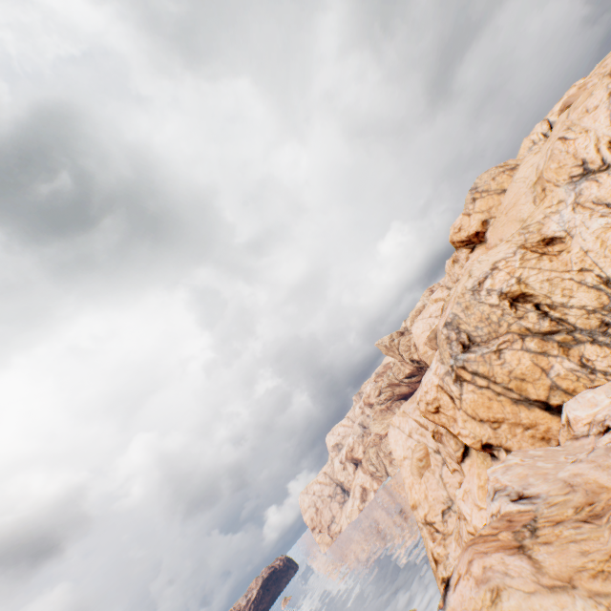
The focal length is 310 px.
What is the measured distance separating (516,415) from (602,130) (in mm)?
25328

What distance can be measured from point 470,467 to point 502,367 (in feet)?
49.1

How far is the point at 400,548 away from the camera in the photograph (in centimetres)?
7012

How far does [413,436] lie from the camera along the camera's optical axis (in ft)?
177

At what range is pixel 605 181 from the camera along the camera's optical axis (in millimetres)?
25891

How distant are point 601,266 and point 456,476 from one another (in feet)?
94.4

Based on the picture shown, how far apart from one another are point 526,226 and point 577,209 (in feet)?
12.8

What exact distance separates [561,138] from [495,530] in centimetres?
3293

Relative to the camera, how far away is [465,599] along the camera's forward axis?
1080 cm

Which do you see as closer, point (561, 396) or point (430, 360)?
point (561, 396)

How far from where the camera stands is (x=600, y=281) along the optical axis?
24.2 m

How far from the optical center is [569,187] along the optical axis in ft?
92.5

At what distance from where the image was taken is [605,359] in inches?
883

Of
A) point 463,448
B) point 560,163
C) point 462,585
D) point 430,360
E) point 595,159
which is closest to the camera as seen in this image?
point 462,585

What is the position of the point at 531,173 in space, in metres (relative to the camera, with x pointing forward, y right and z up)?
(33.00, 24.39, 14.28)

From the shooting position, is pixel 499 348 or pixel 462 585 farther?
pixel 499 348

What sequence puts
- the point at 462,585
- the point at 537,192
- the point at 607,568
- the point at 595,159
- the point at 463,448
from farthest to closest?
the point at 463,448 > the point at 537,192 > the point at 595,159 > the point at 462,585 > the point at 607,568

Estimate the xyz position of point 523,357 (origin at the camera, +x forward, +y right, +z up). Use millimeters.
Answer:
(25672, 18331, -4372)

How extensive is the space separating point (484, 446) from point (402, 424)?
92.0ft

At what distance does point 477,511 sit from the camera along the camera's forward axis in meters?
31.2

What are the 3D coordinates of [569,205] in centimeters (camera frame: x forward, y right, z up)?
(2791, 2411, 911)

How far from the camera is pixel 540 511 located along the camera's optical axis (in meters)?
12.6

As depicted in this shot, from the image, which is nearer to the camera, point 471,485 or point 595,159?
point 595,159
